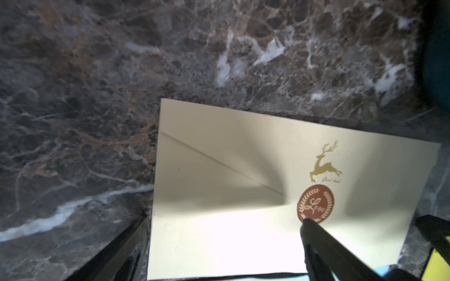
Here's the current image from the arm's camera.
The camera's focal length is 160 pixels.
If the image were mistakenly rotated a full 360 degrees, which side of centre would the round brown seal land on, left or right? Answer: Right
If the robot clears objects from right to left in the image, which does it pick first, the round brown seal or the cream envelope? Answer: The round brown seal
